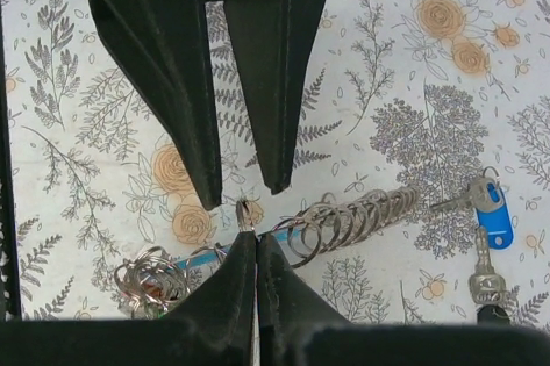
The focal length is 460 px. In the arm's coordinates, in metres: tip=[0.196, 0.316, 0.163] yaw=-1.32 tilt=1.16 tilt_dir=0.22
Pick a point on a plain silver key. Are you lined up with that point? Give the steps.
Plain silver key: pixel (486, 286)
Going straight down, the gripper lands at: (244, 284)
Gap right in the image ≈ 0.163 m
Gap up in the image ≈ 0.000 m
Image right, in the arm's axes = (cos(yaw), sin(yaw)) = (cos(-1.32), sin(-1.32)) = (0.248, -0.969)
Image up, in the arm's axes = (-sin(yaw), cos(yaw)) = (0.969, 0.248)
Move = gap right · image right + gap up · image up = 0.163 · (0.248, -0.969) + 0.000 · (0.969, 0.248) = (0.040, -0.158) m
Target = tip + move = (0.196, 0.316) + (0.040, -0.158) = (0.236, 0.158) m
Distance to move = √(0.040² + (-0.158)²) = 0.163 m
Lined up (within 0.02 m)? 0.163 ≥ 0.02, so no
